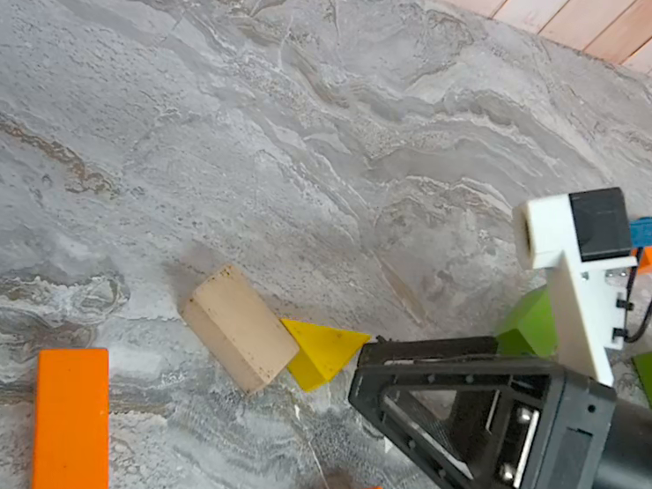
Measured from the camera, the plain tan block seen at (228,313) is 30.4 cm away.
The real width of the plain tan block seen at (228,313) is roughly 3.6 cm.
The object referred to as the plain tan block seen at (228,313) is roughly 5.7 cm long.
